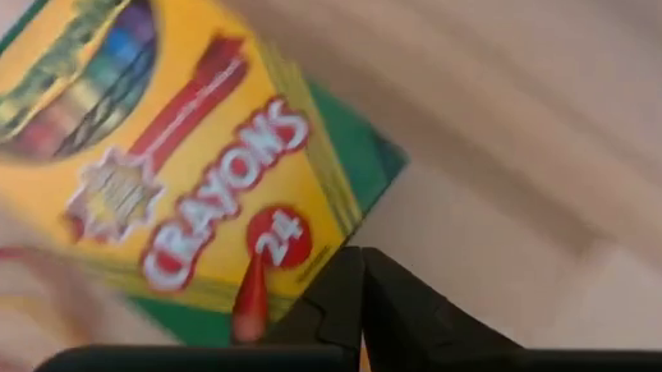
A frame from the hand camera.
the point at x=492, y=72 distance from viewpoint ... 135 mm.
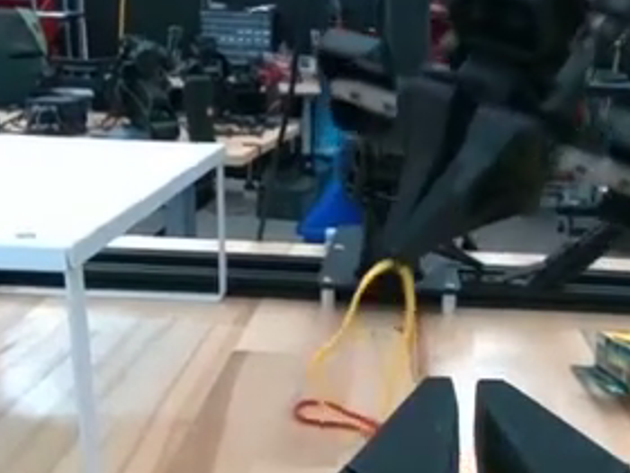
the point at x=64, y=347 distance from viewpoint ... 561 mm.
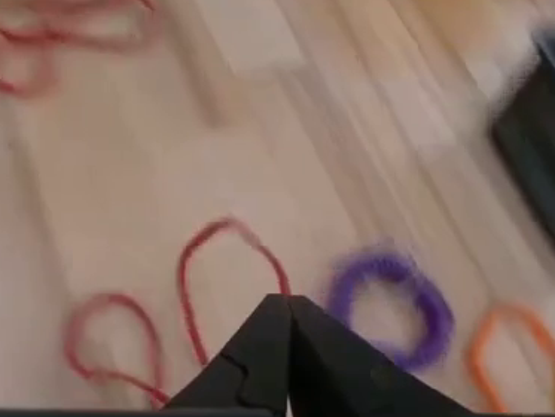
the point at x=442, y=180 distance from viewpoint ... 235 mm.
